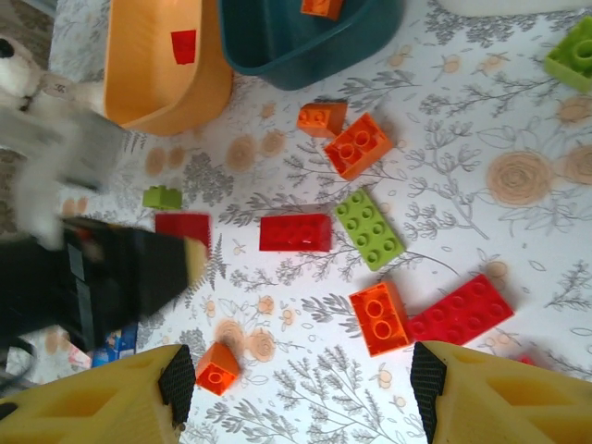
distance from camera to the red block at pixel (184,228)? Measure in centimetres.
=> 25.9 centimetres
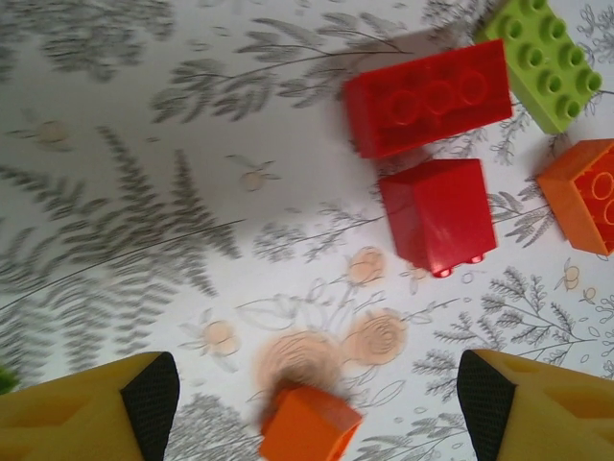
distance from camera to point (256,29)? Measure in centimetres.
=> 14.5 centimetres
